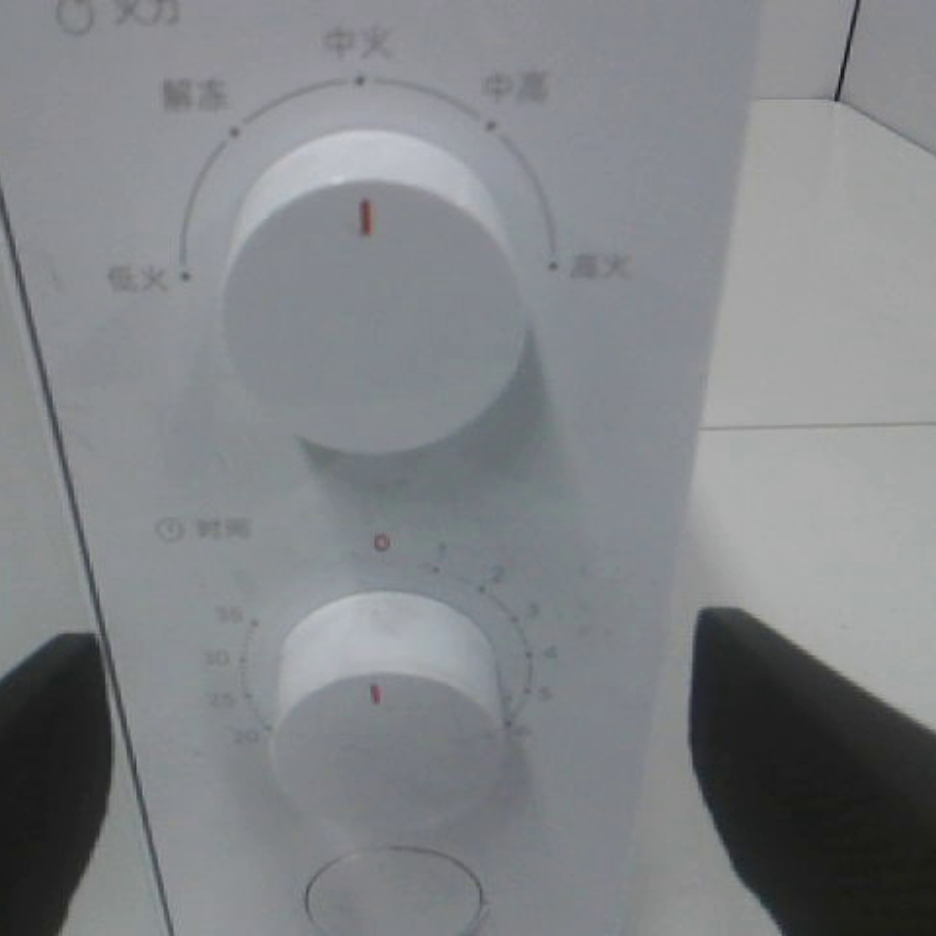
(1) Distance and direction, both horizontal and vertical, from the gripper's aim to the power knob located at [369, 287]?
1: left 0.2 centimeters, then down 4.8 centimeters
2: left 0.2 centimeters, then up 4.8 centimeters
Solution: 2
(2) my fingertips and the timer knob located at [381, 708], less than 1.4 centimeters apart?
1: No
2: Yes
Solution: 1
(3) how far do I still have to push forward to be even with the power knob located at [369, 287]
Solution: 1.0 centimeters.
